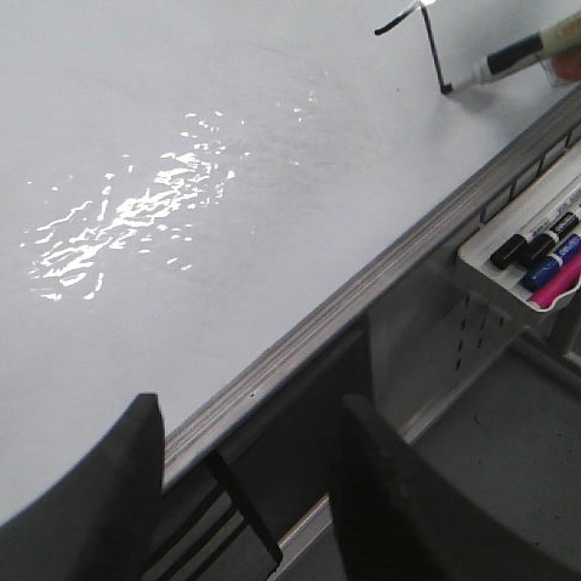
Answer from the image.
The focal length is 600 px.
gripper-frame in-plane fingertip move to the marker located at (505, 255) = right 22.1 centimetres, down 9.6 centimetres
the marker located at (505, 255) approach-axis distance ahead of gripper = 37.6 centimetres
